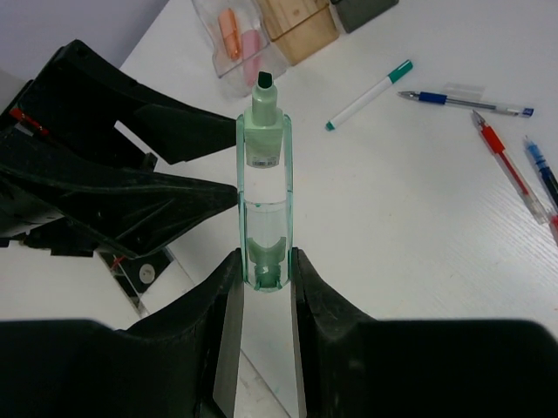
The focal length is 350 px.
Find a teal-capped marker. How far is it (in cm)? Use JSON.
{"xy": [405, 67], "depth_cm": 40.3}
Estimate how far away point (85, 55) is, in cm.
21.0
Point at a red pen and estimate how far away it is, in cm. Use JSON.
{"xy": [494, 143], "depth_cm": 35.2}
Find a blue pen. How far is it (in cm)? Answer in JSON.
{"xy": [421, 96], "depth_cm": 39.0}
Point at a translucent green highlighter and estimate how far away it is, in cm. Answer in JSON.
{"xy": [264, 132], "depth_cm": 15.9}
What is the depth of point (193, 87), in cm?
54.0
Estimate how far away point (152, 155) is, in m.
0.267
